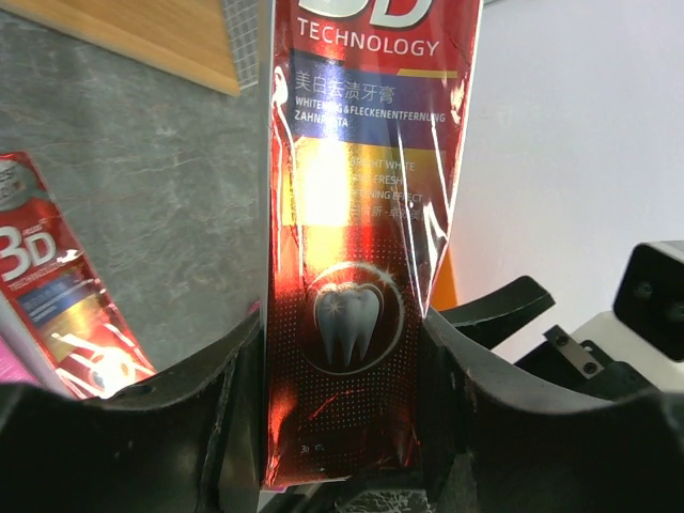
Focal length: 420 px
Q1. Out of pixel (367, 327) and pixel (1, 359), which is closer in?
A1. Pixel (367, 327).

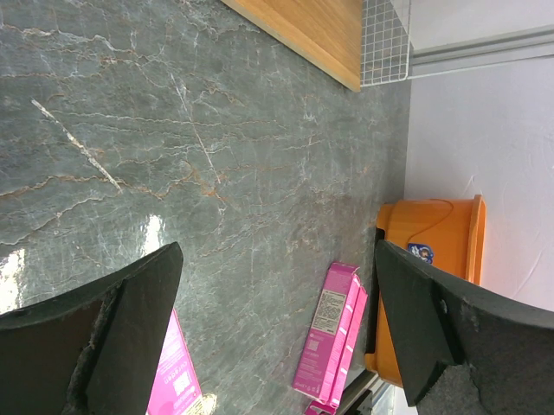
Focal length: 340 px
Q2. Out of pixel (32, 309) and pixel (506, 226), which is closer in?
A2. Pixel (32, 309).

